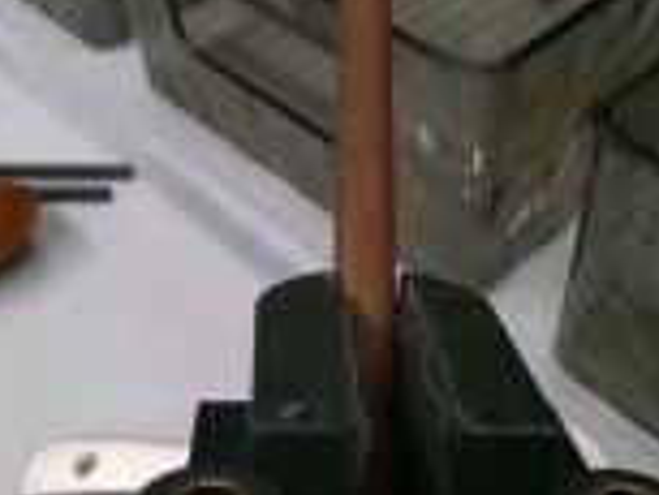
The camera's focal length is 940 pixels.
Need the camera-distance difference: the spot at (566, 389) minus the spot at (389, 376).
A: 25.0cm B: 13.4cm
B: 13.4cm
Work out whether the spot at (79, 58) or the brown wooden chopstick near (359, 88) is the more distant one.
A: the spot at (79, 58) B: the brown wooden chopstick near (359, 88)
A: the spot at (79, 58)
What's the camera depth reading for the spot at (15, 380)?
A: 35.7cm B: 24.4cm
B: 24.4cm
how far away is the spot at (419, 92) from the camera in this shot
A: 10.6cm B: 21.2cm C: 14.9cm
B: 21.2cm
